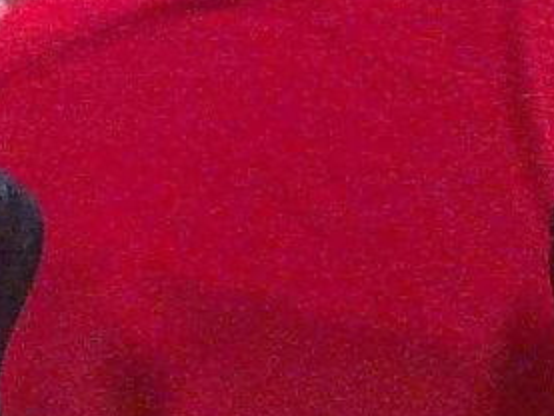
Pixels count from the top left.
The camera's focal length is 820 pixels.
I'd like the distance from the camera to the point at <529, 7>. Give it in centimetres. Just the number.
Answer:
11.8
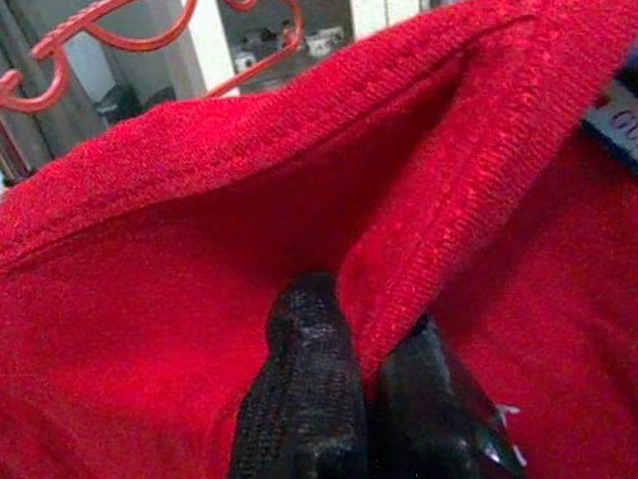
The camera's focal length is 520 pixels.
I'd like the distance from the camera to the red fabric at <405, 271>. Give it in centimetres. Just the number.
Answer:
6.7
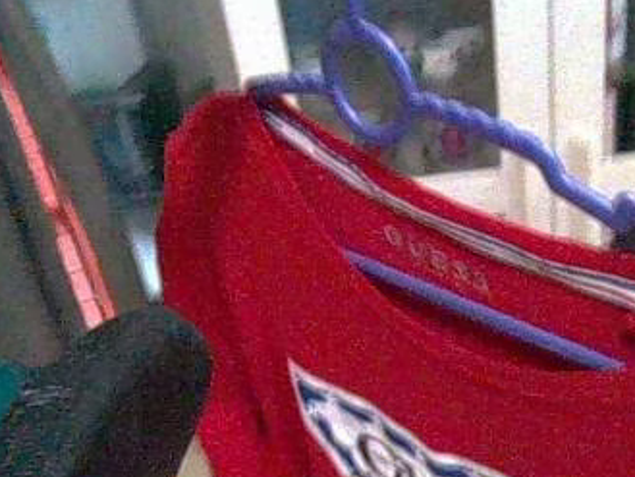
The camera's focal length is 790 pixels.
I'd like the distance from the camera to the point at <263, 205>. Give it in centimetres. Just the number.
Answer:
34.7
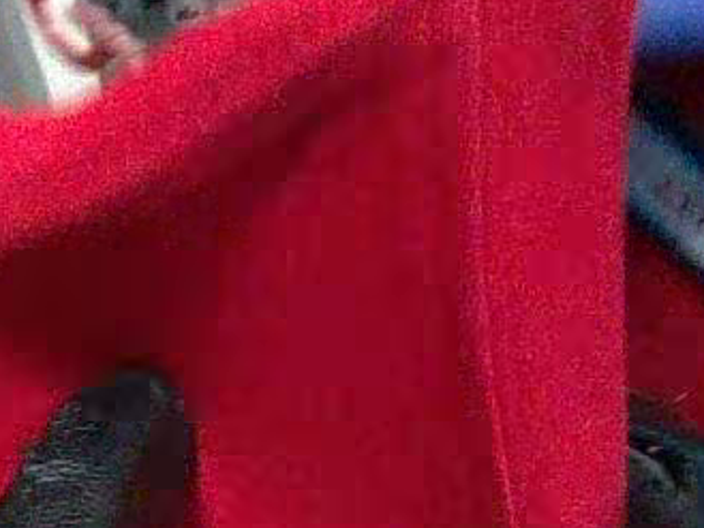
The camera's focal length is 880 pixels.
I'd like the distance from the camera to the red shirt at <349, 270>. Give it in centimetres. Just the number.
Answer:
8.3
